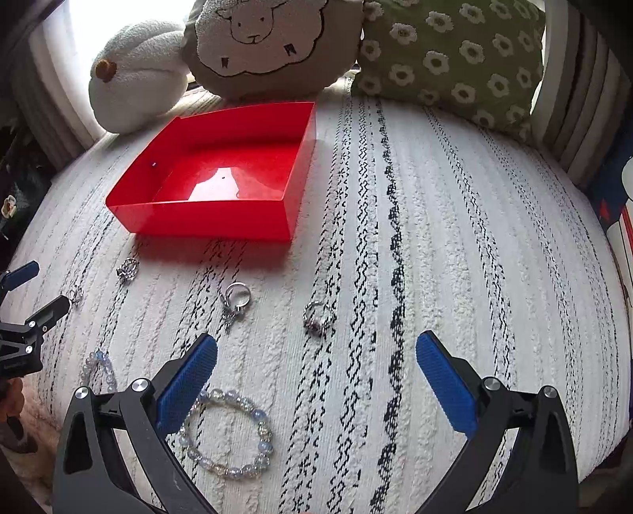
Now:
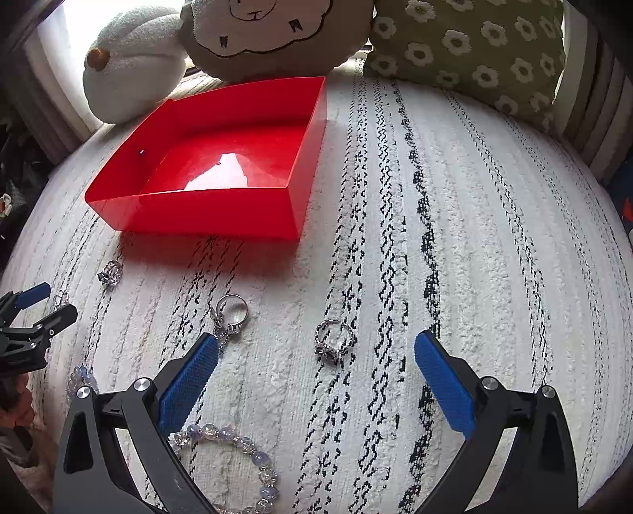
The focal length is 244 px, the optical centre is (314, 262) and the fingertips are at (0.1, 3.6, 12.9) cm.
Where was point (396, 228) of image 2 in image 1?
[370, 231]
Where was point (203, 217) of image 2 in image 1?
[214, 222]
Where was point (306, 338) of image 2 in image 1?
[297, 316]
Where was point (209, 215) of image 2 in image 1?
[218, 220]
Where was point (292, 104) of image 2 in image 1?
[286, 126]
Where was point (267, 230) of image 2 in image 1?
[266, 233]
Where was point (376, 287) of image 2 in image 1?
[352, 277]
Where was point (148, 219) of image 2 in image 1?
[162, 224]
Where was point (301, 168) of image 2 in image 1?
[294, 183]
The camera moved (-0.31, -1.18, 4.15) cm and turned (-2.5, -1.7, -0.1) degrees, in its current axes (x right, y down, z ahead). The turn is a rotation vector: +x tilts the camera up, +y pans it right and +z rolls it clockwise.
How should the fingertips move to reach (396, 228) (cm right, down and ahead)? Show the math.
Match in image 1: (370, 231)
Lens distortion: too large to triangulate
Estimated depth ≈ 16.6 cm
Right of the camera ≈ 5.8 cm
Down from the camera ≈ -2.4 cm
From the fingertips = (right, down, depth) - fingertips = (5.8, -2.4, 16.6) - (0.1, 3.6, 12.9) = (5.7, -6.0, 3.7) cm
Would the fingertips close on that exact spot? no
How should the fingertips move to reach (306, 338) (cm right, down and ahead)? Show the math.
Match in image 1: (297, 316)
Lens distortion: small
Corrected for the turn = (297, 316) rotated by (2.5, 1.7, 0.1) degrees = (304, 305)
Shift in y = 305 - 338 = -33 px
Pixels from centre = 305 - 262 = 43 px
Depth = (focal length · move down - pixels from centre · move ahead) / shift = (244 · (-1.18) - 43 · 4.15) / (-33) = (-287.92 - 178.45) / (-33) = -466.37 / (-33) = 14.1 cm
Right of the camera = (x - centre x) · depth / focal length = (306 - 314) · 14.1 / 244 = -0.5 cm
Down from the camera = (y - centre y) · depth / focal length = (338 - 262) · 14.1 / 244 = 4.4 cm
From the fingertips = (right, down, depth) - fingertips = (-0.5, 4.4, 14.1) - (0.1, 3.6, 12.9) = (-0.6, 0.8, 1.2) cm
Would the fingertips close on that exact spot? maybe
